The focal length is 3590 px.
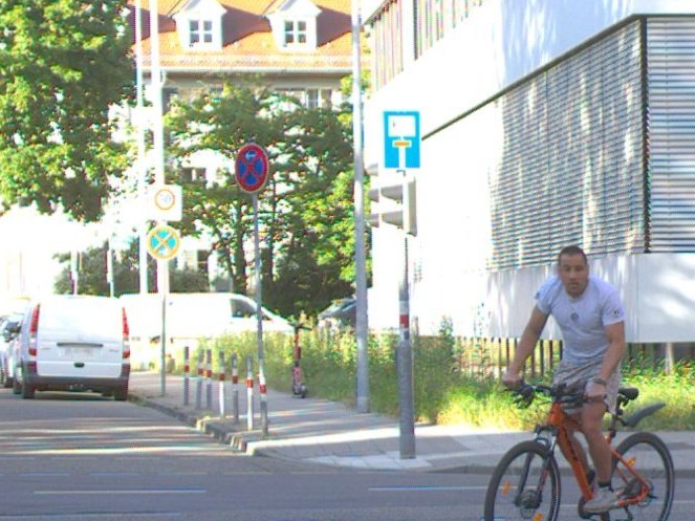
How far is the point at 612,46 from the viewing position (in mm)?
53058

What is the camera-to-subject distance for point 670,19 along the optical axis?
4735 centimetres

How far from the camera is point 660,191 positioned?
4866 centimetres

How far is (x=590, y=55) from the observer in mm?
55038

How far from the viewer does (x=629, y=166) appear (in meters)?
51.4

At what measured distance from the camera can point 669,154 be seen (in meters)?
47.4

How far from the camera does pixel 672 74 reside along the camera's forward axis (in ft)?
156

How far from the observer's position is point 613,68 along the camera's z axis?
53.0 metres
